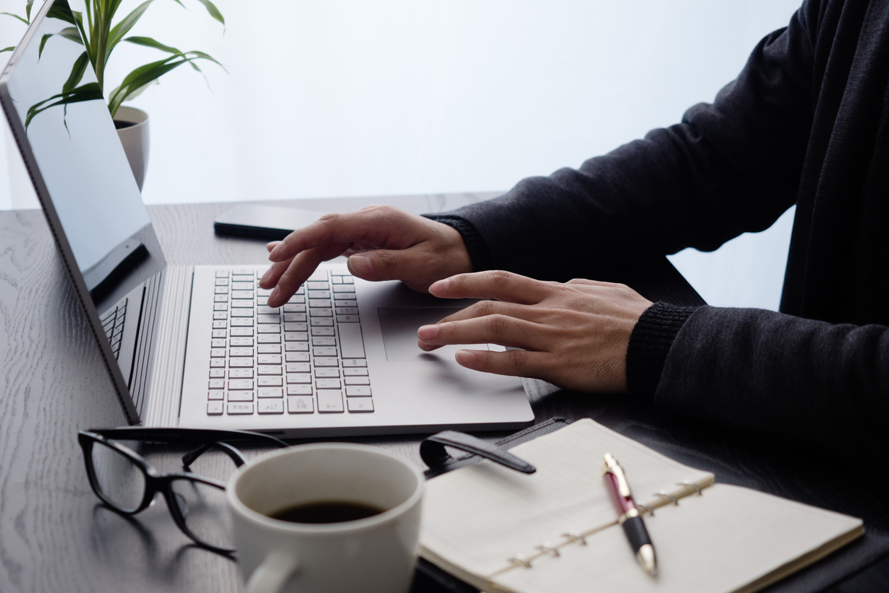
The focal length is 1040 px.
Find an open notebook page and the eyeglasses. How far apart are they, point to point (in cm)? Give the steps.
Open notebook page: pixel (538, 499), depth ≈ 53.2 cm
Eyeglasses: pixel (177, 489), depth ≈ 53.2 cm
Offset in the image plane ≈ 18.6 cm
Depth offset = 53.2 - 53.2 = 0.0 cm
Distance = sqrt(offset in the image plane^2 + depth offset^2) = sqrt(18.6^2 + 0.0^2) = 18.6 cm
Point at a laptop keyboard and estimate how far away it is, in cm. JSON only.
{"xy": [287, 350], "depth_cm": 70.8}
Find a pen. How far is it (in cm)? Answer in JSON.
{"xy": [629, 515], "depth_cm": 51.3}
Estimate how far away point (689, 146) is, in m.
0.944
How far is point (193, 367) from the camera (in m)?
0.672
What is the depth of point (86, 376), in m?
0.683
